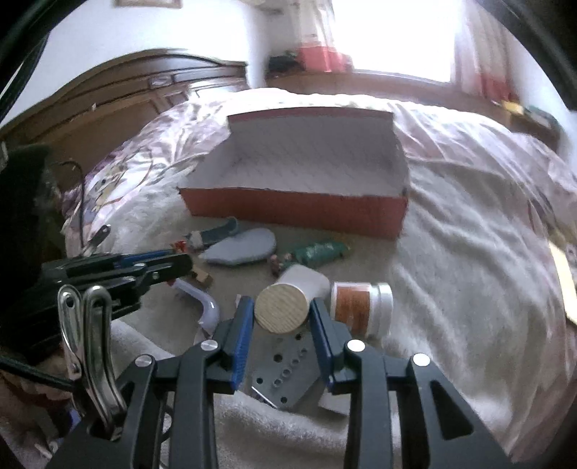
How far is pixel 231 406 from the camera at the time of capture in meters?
0.117

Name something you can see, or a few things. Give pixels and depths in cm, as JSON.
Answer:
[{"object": "grey drilled plate", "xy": [285, 375], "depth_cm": 14.2}, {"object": "lilac handle", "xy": [205, 305], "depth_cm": 17.9}, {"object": "round wooden disc", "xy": [281, 312], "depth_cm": 11.6}, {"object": "orange-labelled jar", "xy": [360, 312], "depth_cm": 13.4}]

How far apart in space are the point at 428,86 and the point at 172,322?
2595 millimetres

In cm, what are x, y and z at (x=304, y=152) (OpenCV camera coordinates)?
(4.3, -15.6, 34.2)

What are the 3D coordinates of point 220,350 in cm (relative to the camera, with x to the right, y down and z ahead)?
(-2.2, 3.9, 7.4)

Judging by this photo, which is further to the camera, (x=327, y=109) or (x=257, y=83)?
(x=257, y=83)

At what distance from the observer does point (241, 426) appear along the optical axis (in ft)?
0.353

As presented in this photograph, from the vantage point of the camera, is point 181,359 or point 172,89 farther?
point 172,89

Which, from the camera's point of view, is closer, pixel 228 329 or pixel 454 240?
pixel 228 329

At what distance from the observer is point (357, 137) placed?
286mm

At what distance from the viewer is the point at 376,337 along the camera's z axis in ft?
0.445

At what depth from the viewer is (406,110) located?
429mm

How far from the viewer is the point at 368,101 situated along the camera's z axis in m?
0.506

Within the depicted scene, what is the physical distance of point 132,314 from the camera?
20.4cm

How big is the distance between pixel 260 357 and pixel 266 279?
0.075 meters

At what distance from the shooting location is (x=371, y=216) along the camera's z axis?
0.648 feet

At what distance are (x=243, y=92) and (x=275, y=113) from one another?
963 mm

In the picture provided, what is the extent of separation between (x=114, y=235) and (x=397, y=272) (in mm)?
397
